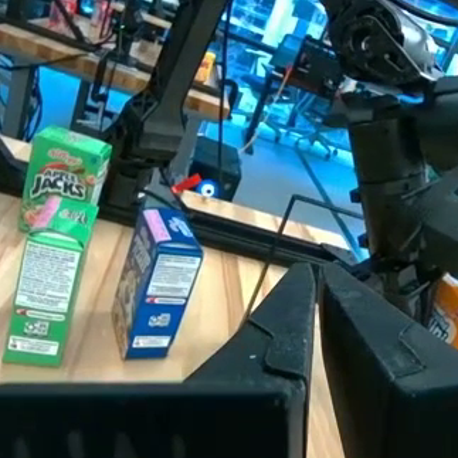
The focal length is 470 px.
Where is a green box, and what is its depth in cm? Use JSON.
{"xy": [58, 241], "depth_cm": 33.4}
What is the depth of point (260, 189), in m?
3.47
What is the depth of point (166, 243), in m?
0.38
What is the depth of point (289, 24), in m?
4.01
